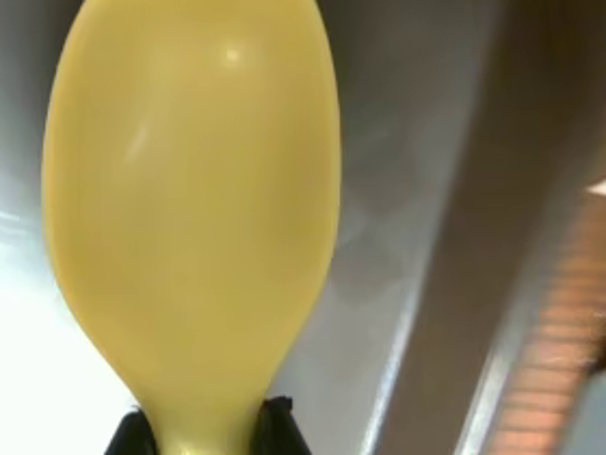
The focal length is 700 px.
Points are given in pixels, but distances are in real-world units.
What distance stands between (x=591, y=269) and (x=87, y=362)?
0.327 ft

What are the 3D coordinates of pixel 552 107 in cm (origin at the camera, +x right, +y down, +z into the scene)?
(4.4, -2.2, 13.3)

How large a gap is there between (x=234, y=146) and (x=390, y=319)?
0.063 meters

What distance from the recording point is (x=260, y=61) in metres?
0.089

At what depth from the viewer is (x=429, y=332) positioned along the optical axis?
0.470ft

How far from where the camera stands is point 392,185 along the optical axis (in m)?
0.130

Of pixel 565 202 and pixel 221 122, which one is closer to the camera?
pixel 221 122

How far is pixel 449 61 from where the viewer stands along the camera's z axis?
125 mm

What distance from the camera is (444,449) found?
0.508 ft

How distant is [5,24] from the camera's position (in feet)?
0.344

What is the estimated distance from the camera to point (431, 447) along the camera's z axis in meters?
0.154

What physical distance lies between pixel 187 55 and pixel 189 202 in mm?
18

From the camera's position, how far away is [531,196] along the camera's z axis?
138 mm

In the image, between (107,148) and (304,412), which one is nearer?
(107,148)

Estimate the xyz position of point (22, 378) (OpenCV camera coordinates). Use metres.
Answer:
(-0.053, 0.028, 0.126)

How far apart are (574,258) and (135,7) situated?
10.0 centimetres

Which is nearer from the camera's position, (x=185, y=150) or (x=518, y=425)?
(x=185, y=150)

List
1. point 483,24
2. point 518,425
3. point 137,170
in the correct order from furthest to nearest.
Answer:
point 518,425
point 483,24
point 137,170

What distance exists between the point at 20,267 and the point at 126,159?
0.149 ft

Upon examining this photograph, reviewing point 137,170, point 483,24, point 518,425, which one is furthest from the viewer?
point 518,425

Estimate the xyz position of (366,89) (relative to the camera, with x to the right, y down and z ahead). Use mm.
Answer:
(10, -24, 123)

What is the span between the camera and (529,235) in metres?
0.141
